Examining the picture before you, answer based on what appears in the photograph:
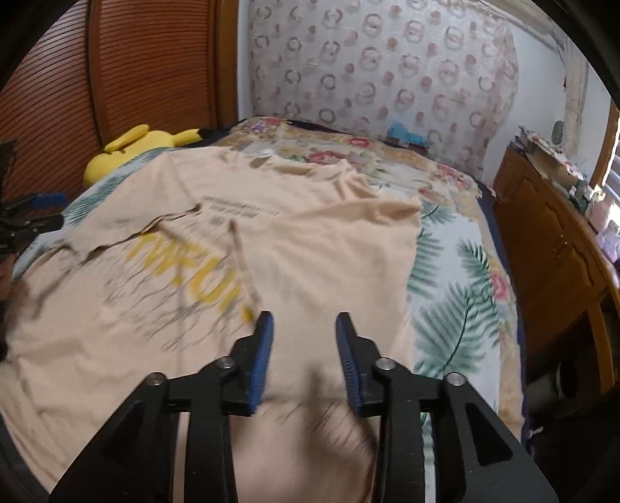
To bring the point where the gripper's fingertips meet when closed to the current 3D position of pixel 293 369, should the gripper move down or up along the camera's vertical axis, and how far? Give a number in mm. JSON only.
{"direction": "down", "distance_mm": 40}

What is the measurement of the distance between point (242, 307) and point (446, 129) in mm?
2026

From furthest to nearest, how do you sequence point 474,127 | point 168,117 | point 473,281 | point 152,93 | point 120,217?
point 474,127 > point 168,117 > point 152,93 > point 120,217 > point 473,281

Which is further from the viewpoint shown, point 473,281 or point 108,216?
point 108,216

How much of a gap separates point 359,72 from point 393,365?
2.065 m

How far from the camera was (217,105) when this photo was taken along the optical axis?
3.715 feet

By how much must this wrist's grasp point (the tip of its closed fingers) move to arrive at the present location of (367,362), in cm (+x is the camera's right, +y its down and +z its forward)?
(2.3, 0.3, -4.9)

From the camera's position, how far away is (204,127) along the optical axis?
1131mm

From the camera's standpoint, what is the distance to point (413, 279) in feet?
0.703

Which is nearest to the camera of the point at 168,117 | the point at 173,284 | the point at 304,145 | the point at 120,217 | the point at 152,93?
the point at 173,284

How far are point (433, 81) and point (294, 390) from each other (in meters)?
2.069

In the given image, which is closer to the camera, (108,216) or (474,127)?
(108,216)

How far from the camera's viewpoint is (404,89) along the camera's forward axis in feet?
4.601

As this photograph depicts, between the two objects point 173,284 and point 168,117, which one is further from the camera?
point 168,117

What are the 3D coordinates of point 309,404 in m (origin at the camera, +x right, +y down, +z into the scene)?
(0.004, 0.095, 0.131)

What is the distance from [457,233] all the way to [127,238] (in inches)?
16.48

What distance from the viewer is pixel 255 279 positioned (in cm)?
20.0

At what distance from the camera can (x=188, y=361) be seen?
0.143m

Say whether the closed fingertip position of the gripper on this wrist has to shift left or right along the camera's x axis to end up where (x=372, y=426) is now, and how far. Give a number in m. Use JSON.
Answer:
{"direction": "right", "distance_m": 0.043}

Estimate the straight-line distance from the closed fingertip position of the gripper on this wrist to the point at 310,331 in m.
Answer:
0.044

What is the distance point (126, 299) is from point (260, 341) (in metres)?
0.168

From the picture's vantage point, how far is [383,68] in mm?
1348

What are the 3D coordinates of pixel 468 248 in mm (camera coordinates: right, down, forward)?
(210, -10, 250)

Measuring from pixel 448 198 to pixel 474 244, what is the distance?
79.8 cm

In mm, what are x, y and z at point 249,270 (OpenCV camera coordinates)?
(-47, 13, 206)

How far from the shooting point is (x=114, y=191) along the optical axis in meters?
0.282

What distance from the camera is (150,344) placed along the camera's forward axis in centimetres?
15.1
